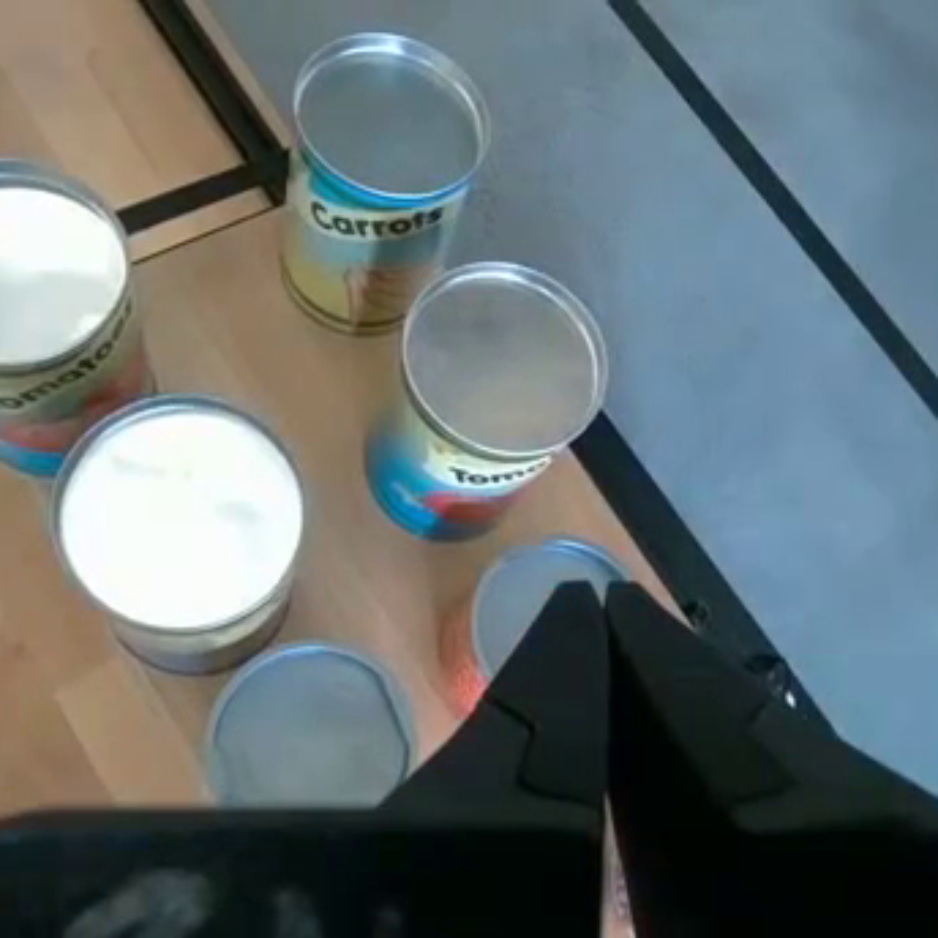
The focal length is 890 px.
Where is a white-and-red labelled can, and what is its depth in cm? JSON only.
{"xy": [489, 623], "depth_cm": 29.7}
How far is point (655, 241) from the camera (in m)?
1.70
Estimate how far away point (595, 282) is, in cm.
163.5
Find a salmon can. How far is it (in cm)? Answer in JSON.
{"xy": [494, 399], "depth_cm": 27.9}
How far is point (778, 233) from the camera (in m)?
1.79
